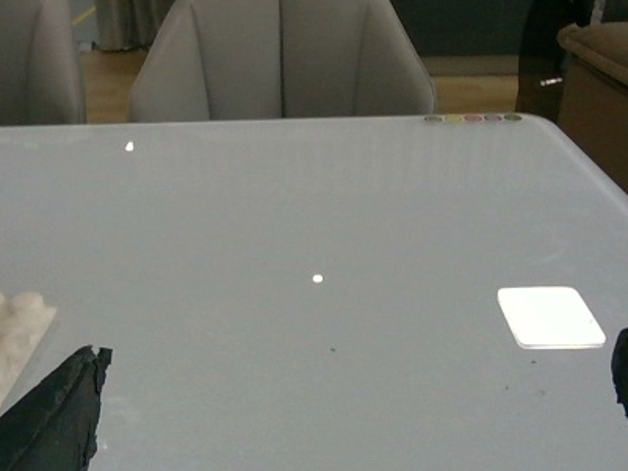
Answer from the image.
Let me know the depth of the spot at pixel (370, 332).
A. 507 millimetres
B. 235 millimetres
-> A
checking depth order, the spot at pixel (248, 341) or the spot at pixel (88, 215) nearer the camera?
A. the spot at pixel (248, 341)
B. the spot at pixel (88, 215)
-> A
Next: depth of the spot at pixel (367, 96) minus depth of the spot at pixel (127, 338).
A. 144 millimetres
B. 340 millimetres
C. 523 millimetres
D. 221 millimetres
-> C
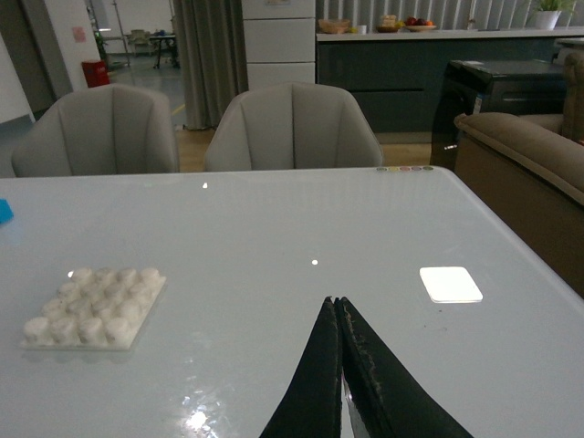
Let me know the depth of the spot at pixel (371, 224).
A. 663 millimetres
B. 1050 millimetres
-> A
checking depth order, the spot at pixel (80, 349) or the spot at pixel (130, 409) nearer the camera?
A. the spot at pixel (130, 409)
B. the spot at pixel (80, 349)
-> A
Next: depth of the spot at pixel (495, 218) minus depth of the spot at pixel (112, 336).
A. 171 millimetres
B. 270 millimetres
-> B
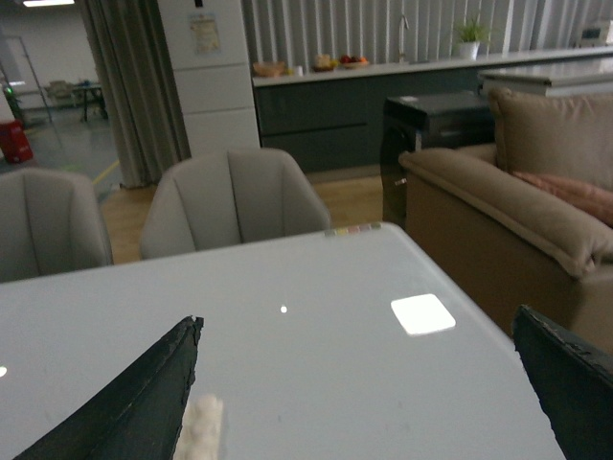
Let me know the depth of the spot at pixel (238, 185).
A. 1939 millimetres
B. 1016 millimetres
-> B
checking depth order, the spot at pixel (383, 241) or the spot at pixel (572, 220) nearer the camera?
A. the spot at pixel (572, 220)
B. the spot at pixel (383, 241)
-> B
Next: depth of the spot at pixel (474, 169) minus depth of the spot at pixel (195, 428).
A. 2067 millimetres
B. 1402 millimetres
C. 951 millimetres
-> C
